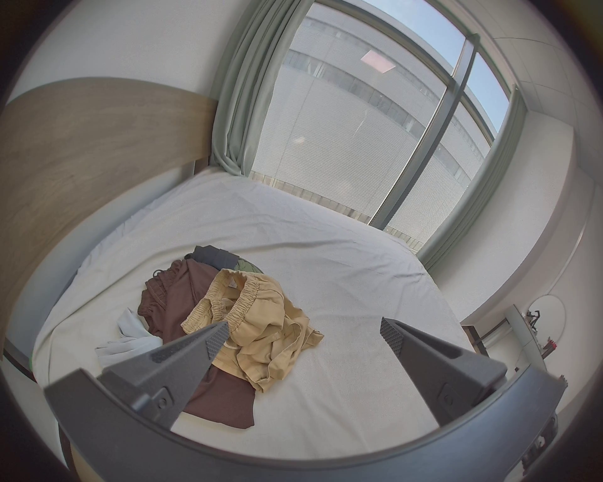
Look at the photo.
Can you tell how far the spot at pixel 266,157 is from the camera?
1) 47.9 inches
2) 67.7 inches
1

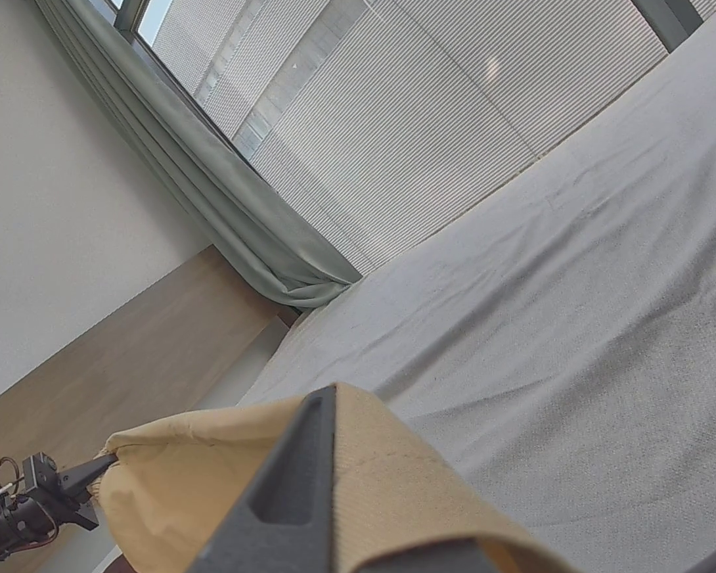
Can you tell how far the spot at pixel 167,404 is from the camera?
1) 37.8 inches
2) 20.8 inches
1

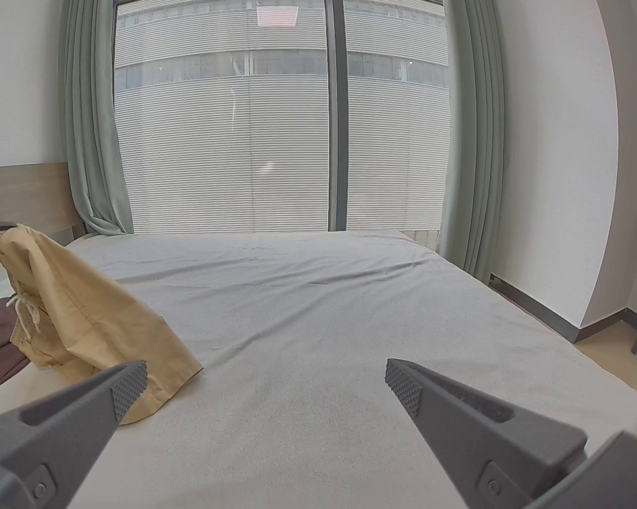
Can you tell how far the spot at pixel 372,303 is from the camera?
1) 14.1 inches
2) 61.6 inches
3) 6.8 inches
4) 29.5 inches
4

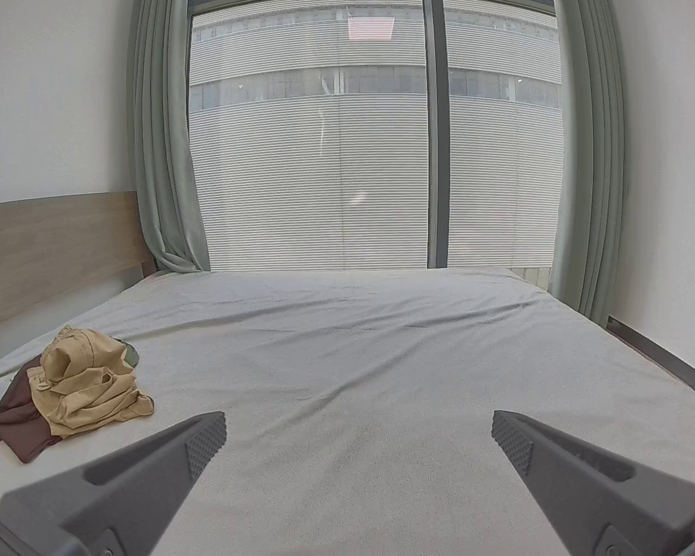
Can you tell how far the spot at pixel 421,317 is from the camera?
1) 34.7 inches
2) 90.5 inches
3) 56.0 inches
1

